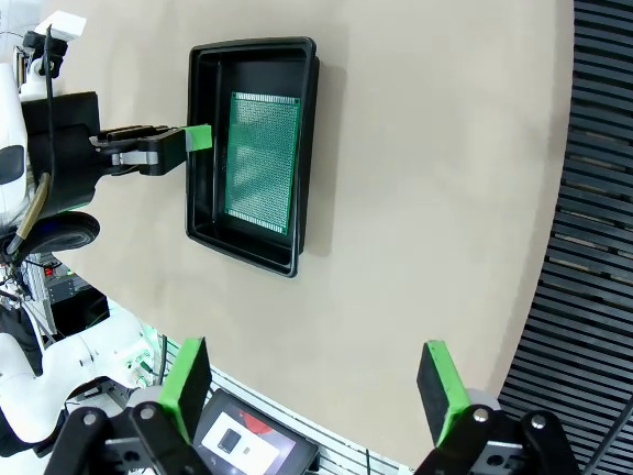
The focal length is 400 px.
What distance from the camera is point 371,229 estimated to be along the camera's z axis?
0.987ft

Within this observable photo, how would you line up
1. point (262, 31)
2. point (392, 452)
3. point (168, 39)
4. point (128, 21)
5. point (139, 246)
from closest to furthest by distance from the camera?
point (262, 31)
point (392, 452)
point (168, 39)
point (128, 21)
point (139, 246)

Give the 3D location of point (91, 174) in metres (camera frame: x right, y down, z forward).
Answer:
(-0.162, -0.046, 0.249)

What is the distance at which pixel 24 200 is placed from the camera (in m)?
0.207

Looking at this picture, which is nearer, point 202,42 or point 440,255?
point 440,255

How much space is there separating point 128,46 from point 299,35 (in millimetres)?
282

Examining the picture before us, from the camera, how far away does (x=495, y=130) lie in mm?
230

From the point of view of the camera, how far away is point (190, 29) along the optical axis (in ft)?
1.178

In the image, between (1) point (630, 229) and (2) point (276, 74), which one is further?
(2) point (276, 74)

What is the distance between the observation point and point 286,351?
38.9 cm

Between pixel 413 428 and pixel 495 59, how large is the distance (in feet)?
1.005

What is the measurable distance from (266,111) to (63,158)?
0.576ft

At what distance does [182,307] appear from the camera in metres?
0.480

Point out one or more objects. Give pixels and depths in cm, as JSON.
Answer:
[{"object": "tray", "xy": [248, 55], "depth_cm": 31.5}, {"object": "rack", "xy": [606, 185], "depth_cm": 18.1}]

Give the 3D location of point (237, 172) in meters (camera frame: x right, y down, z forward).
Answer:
(-0.075, -0.063, 0.367)

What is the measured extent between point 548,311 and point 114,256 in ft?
1.919

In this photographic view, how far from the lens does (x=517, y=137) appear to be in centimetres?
22.3

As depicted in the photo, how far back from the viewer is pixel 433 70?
0.243 m
